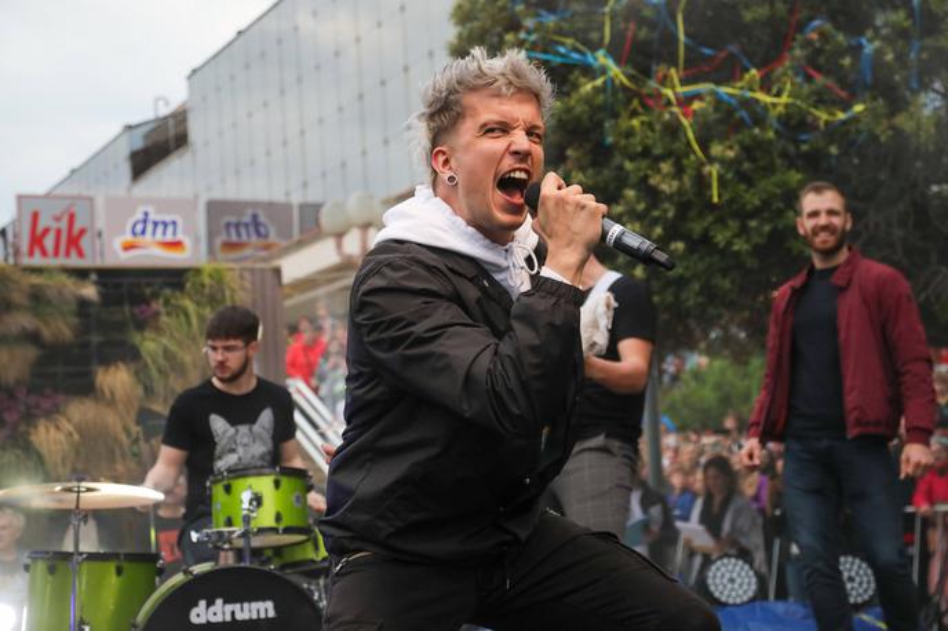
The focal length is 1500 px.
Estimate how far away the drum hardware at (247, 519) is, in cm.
677.3
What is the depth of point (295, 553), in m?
7.426
